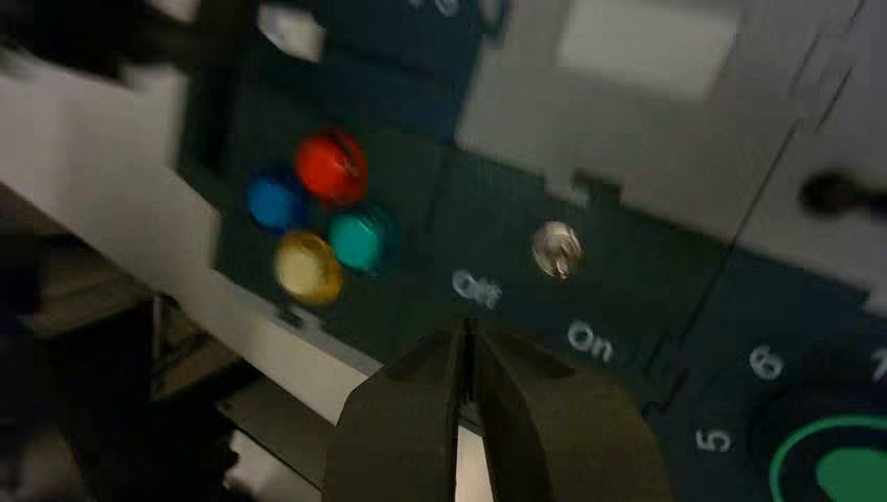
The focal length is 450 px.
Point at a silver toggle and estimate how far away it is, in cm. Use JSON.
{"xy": [554, 249], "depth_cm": 16.2}
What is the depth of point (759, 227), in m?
0.137
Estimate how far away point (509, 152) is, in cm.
16.3
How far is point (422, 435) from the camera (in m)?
0.071
